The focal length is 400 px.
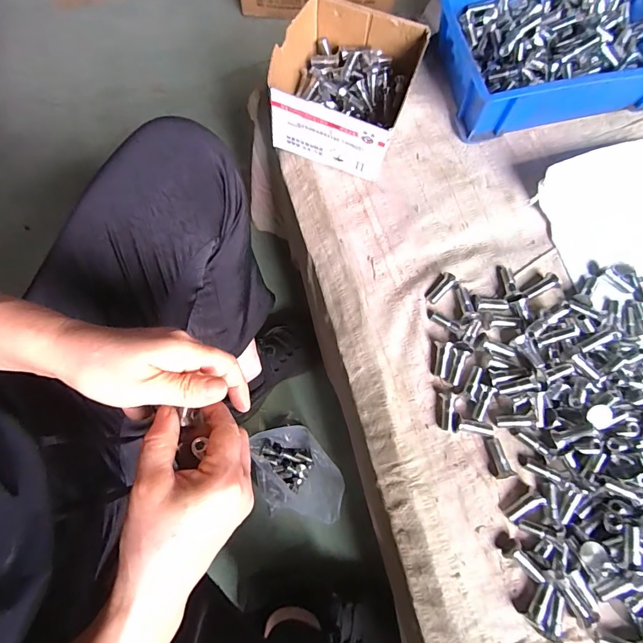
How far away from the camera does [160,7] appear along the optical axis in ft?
3.130

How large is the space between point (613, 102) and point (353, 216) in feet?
1.085

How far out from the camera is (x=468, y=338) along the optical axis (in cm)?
40.9

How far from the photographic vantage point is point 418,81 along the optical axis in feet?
1.670

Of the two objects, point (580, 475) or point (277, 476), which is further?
point (277, 476)

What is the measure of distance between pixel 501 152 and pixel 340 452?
49.0 centimetres

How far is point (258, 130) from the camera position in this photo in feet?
1.821

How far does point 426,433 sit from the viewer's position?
0.392 m

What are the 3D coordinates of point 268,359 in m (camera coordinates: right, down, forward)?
(-0.080, 0.056, 0.602)

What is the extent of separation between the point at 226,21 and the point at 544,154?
0.861 meters

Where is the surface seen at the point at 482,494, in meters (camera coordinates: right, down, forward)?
(0.145, 0.157, 0.376)

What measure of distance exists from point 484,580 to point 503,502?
0.222 ft

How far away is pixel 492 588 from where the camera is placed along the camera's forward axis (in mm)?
362

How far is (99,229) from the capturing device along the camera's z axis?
37.2 cm

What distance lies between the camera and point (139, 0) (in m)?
0.956

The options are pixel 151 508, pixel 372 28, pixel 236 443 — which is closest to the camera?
pixel 151 508

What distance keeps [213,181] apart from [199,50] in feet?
2.501

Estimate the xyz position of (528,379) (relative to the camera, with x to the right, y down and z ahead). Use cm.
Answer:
(19.4, 5.4, 38.9)

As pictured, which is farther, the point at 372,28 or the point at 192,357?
the point at 372,28

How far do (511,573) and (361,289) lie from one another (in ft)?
0.946

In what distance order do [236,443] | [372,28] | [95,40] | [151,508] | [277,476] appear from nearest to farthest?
[151,508]
[236,443]
[372,28]
[277,476]
[95,40]

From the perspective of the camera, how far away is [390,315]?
42.1 centimetres

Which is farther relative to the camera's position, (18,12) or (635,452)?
(18,12)
